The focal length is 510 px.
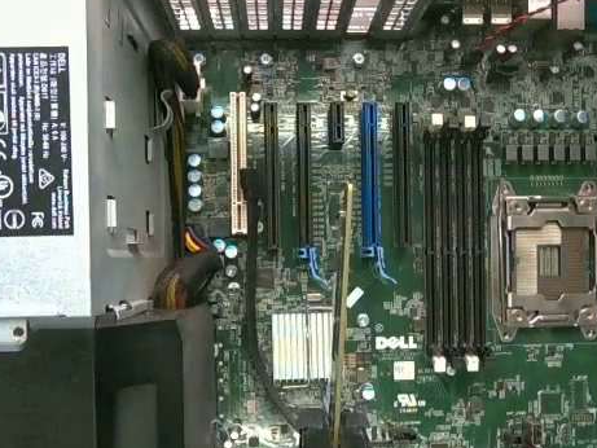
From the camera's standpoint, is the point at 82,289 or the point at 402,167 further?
the point at 402,167

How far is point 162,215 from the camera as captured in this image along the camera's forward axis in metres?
0.290

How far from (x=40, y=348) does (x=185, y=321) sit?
0.063 meters

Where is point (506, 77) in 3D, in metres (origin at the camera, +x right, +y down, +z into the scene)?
(0.132, -0.093, 0.330)

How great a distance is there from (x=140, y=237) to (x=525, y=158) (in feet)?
0.783

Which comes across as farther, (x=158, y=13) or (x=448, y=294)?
(x=448, y=294)

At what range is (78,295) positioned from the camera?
0.173 meters

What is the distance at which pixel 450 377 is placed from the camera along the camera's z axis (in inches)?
12.61

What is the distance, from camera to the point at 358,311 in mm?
321

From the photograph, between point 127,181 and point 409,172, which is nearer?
point 127,181

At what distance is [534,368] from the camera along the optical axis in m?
0.323

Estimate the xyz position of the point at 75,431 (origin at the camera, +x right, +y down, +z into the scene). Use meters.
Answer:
(-0.076, 0.070, 0.167)

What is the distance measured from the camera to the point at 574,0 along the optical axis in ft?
1.020

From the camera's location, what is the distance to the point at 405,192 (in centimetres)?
32.3

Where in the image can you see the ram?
(347, 284)

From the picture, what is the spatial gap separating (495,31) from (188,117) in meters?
0.200

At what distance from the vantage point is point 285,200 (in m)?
0.325

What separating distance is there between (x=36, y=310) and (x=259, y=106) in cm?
19.0
